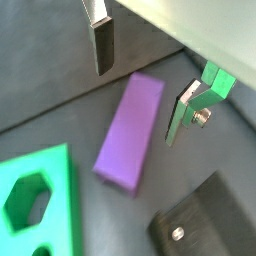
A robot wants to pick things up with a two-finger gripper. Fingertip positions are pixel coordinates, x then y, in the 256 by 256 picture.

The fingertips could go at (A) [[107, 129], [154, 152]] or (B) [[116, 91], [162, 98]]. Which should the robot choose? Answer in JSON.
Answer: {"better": "A", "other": "off_balance"}

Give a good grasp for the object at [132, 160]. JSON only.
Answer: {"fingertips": [[109, 125], [156, 143]]}

